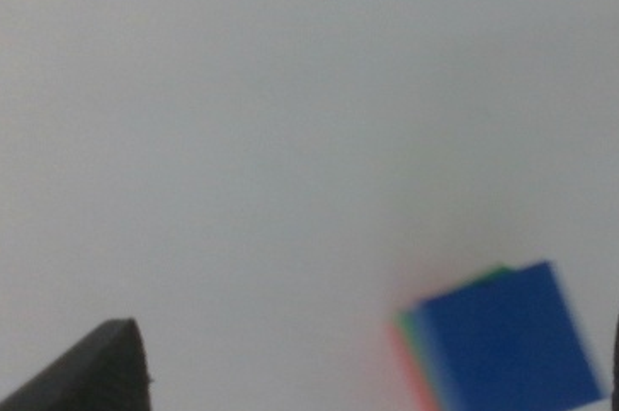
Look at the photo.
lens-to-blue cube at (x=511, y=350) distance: 26.9cm
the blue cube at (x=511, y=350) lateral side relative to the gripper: Right
